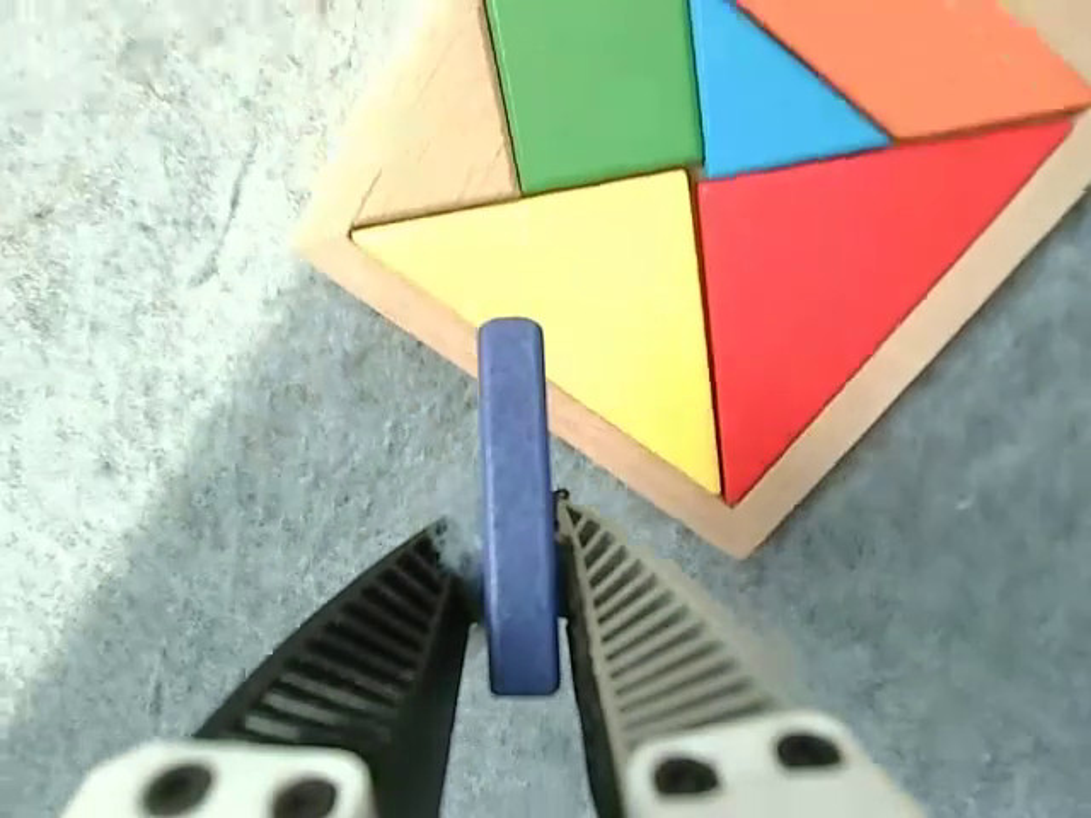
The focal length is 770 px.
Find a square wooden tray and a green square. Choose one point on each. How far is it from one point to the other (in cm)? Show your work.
Square wooden tray: pixel (411, 302), depth ~ 16.1 cm
Green square: pixel (597, 87), depth ~ 14.2 cm
Difference in the image plane ~ 5.3 cm
Depth difference = 16.1 - 14.2 = 1.9 cm
Total distance = sqrt(difference in the image plane**2 + depth difference**2) = sqrt(5.3**2 + 1.9**2) = 5.6 cm
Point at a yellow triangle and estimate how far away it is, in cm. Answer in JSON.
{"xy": [580, 290], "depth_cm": 15.7}
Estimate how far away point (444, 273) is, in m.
0.16
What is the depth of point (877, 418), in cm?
16.3
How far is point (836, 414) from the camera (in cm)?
16.3
